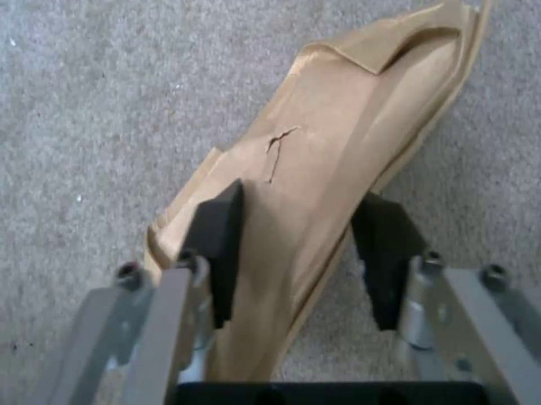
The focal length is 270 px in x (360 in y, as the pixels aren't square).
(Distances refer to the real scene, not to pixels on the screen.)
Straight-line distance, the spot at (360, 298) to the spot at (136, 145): 15 centimetres.
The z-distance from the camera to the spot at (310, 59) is 15 centimetres.
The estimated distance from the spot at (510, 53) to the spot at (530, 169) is 5 centimetres.
